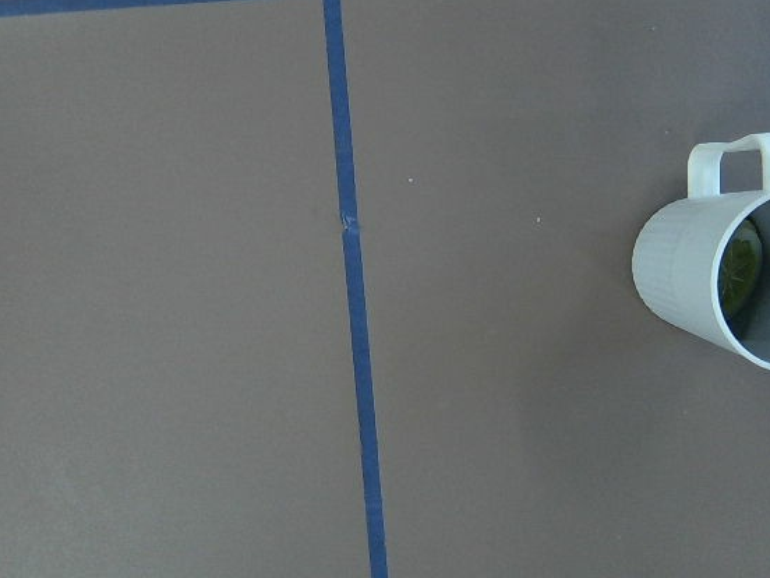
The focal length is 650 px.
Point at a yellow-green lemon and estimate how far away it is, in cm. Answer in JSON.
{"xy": [741, 275], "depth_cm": 36.7}
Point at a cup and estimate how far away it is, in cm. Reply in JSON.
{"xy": [689, 264], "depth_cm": 31.3}
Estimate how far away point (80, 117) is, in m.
0.363
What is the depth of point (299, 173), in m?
0.370
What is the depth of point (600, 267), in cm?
38.1
